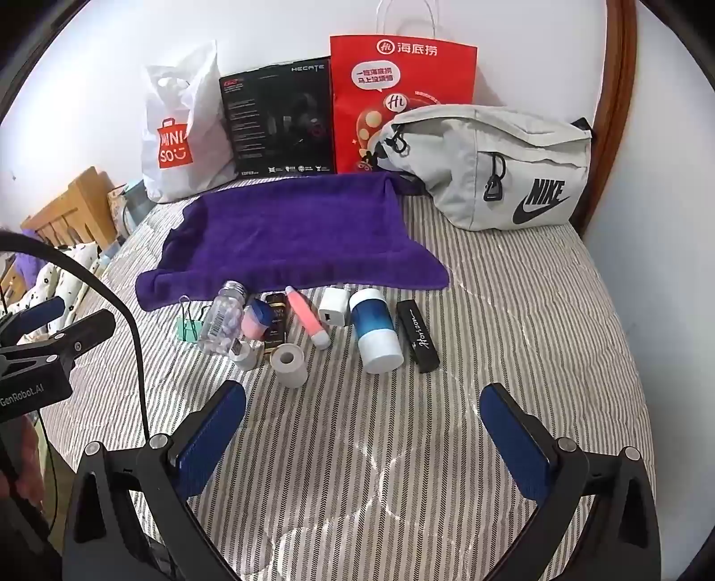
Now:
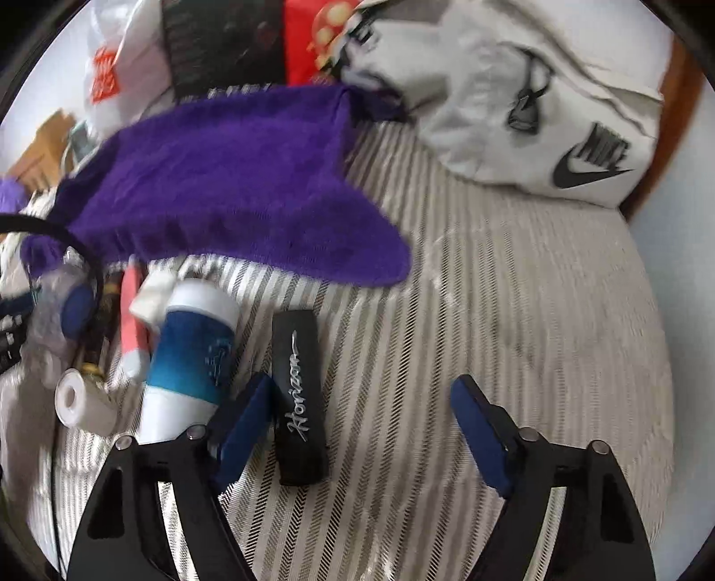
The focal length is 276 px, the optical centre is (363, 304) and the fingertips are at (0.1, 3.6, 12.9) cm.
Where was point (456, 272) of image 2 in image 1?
[469, 279]
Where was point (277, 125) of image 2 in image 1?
[344, 202]
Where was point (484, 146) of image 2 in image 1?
[474, 211]
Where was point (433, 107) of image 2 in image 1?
[441, 189]
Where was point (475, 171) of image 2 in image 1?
[470, 225]
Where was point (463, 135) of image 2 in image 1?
[462, 206]
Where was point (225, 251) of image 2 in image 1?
[343, 282]
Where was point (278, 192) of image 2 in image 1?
[370, 248]
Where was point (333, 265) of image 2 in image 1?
[414, 282]
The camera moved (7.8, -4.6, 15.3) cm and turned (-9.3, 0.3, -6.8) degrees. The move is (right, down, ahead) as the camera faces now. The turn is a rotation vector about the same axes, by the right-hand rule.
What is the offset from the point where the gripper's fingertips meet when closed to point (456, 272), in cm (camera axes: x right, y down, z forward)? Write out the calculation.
Match in image 1: (469, 279)
Lens distortion: small
Corrected for the turn = (469, 279) rotated by (9.3, -0.3, 6.8) degrees = (475, 246)
Shift in y = 246 - 272 = -26 px
Pixels from centre = 246 - 304 = -58 px
Depth = (focal length × move down - pixels from centre × move ahead) / shift = (276 × (-4.6) - (-58) × 15.3) / (-26) = (-1269.6 - (-887.4)) / (-26) = -382.2 / (-26) = 14.7 cm
Right of the camera ≈ 5.2 cm
Down from the camera ≈ -1.8 cm
From the fingertips = (right, down, depth) - fingertips = (5.2, -1.8, 14.7) - (0.1, 3.6, 12.9) = (5.1, -5.4, 1.8) cm
Between the fingers? no
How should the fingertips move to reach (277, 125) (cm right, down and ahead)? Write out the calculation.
Match in image 1: (344, 202)
Lens distortion: too large to triangulate
Depth ≈ 22.3 cm
Right of the camera ≈ -8.6 cm
Down from the camera ≈ -17.8 cm
From the fingertips = (right, down, depth) - fingertips = (-8.6, -17.8, 22.3) - (0.1, 3.6, 12.9) = (-8.7, -21.4, 9.4) cm
Between the fingers? no
